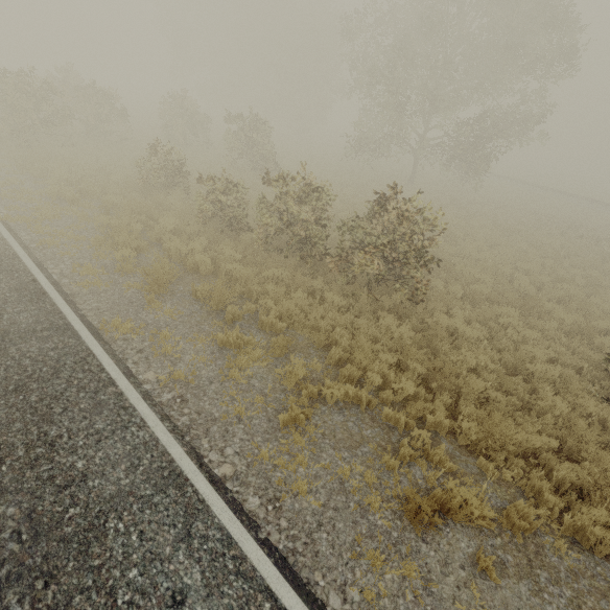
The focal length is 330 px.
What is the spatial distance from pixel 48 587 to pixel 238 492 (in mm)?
2068

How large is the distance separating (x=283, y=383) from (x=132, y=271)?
549 centimetres

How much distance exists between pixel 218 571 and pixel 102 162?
1928cm

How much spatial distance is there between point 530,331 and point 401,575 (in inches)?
295

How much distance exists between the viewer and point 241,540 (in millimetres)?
3864

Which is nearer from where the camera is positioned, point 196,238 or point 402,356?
point 402,356

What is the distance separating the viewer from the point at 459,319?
9.33m

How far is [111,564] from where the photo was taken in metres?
3.43

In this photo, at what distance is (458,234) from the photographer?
16214 mm

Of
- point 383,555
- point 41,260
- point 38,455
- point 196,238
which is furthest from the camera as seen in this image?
point 196,238

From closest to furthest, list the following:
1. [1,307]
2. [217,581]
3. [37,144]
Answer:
[217,581] < [1,307] < [37,144]

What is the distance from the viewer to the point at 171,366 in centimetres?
629

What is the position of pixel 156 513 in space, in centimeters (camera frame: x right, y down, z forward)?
(-179, 251, 393)

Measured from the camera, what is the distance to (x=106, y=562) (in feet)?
11.3

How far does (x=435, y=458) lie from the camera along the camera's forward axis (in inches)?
200

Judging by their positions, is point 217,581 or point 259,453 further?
point 259,453

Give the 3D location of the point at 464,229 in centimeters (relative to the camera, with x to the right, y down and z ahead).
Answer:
(825, -390, 1747)

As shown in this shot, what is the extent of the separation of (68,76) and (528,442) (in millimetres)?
33622

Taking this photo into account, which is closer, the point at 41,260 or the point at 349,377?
the point at 349,377

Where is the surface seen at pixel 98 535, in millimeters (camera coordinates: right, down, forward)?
(-2292, 2563, 3630)

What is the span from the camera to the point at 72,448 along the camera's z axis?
174 inches
